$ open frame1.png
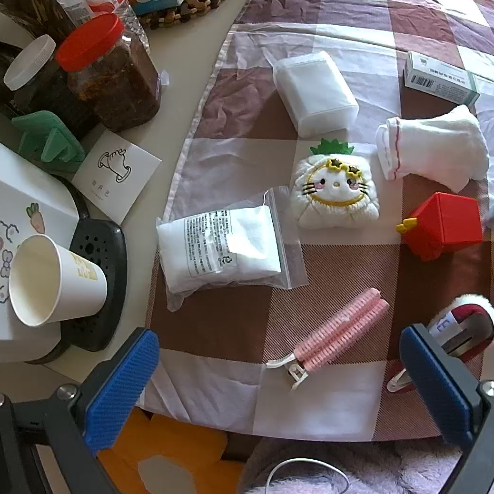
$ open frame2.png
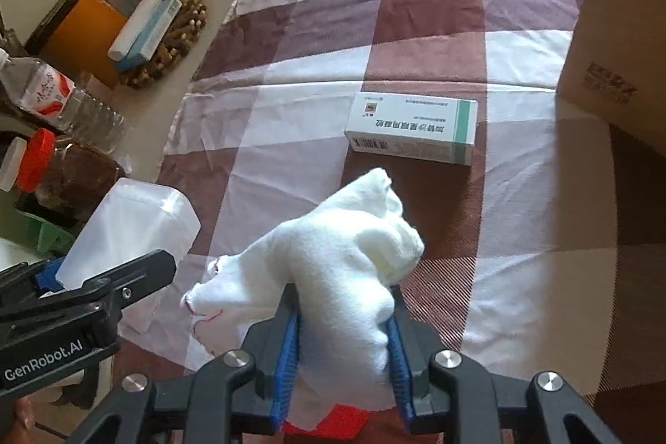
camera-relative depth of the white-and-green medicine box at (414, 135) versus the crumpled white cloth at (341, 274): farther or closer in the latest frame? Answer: farther
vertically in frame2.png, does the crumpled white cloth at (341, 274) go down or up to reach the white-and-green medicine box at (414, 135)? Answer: up
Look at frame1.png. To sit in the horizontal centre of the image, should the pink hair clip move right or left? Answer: left
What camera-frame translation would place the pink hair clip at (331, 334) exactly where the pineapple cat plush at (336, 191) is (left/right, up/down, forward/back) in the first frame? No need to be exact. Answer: right 0 cm, then up 11 cm, then forward 1 cm
